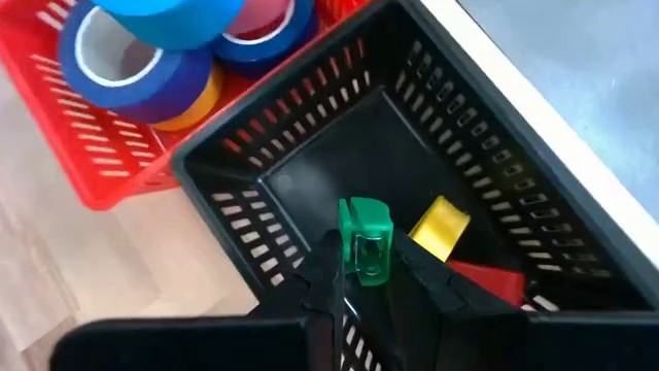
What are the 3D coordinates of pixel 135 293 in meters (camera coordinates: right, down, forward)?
(-0.114, 0.061, 0.186)

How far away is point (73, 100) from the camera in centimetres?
15.8

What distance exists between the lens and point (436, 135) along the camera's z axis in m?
0.163

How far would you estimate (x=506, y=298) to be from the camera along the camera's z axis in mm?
142

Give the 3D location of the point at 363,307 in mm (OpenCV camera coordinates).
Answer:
(14, 62, 167)

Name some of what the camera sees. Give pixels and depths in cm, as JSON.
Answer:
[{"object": "yellow stapler", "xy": [441, 227], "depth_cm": 14.8}, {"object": "green stapler", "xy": [367, 239], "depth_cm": 9.0}, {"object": "black basket", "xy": [494, 206], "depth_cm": 15.6}]

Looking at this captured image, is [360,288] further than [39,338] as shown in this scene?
No

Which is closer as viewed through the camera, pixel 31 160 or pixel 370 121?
pixel 370 121

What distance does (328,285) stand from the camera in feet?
0.220

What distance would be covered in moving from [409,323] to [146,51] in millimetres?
162

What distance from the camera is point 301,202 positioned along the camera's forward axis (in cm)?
17.5

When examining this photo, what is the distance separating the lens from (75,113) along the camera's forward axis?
0.507 ft

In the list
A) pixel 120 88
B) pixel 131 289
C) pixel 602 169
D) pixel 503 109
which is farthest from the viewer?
pixel 131 289

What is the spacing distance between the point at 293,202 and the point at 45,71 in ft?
0.436

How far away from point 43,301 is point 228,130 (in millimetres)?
167

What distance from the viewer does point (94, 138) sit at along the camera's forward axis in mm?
154

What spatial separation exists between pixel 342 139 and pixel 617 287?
0.422ft

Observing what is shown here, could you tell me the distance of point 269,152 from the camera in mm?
165
